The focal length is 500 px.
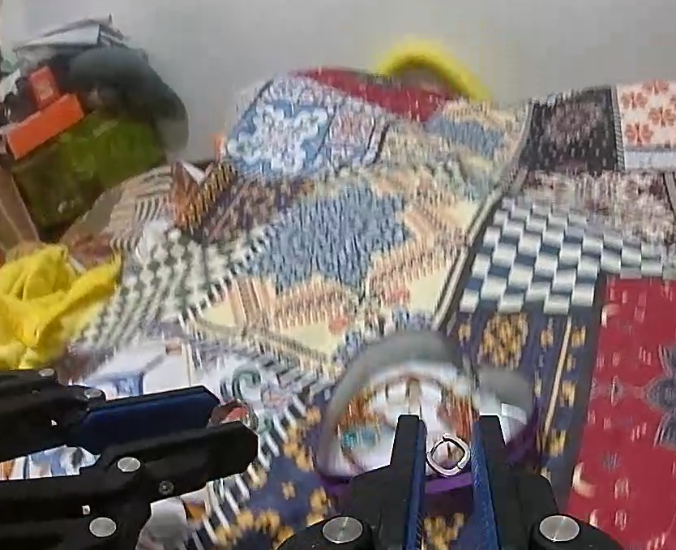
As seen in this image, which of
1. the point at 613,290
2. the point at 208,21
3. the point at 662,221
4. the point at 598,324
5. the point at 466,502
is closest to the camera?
the point at 466,502

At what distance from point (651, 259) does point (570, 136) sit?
37.4cm

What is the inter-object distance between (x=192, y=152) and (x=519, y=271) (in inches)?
69.41

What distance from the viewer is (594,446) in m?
0.194

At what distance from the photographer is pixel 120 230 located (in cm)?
109.8

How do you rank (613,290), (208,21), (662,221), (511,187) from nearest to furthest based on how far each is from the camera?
(613,290) → (662,221) → (511,187) → (208,21)

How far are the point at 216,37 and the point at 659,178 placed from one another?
1.494 m

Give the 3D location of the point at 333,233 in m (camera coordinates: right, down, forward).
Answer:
(-0.004, -0.033, 0.395)

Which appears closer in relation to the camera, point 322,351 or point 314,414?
point 314,414

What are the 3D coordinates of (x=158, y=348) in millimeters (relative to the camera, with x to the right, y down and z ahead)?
(-122, 47, 321)

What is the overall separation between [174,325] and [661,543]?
31.8 cm

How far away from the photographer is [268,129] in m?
0.686

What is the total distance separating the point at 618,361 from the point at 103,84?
5.793ft

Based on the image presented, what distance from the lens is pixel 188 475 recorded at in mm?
134

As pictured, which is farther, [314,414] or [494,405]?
[314,414]

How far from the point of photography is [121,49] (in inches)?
60.79

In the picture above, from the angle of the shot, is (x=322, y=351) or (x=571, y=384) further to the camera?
(x=322, y=351)

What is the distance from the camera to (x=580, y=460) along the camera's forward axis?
0.192m

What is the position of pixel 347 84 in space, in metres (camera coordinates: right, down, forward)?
(0.006, -0.303, 0.765)

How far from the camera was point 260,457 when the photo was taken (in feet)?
0.835

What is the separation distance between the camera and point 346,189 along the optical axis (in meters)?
0.442

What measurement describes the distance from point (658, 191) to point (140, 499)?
0.568 meters

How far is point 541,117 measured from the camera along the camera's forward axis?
69.5cm
